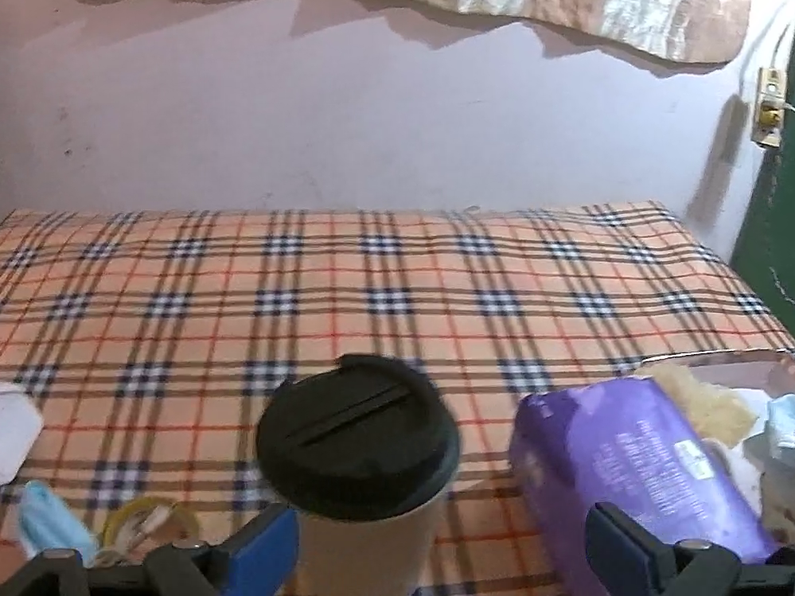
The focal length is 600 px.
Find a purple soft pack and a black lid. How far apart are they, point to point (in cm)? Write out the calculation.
Purple soft pack: pixel (615, 443), depth: about 30.6 cm
Black lid: pixel (359, 439), depth: about 22.9 cm
Difference across the image: about 12.4 cm
Depth difference = 30.6 - 22.9 = 7.7 cm
Straight-line distance = sqrt(difference across the image^2 + depth difference^2) = sqrt(12.4^2 + 7.7^2) = 14.6 cm
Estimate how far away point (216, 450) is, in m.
0.366
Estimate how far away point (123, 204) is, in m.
0.994
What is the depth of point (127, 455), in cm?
35.0
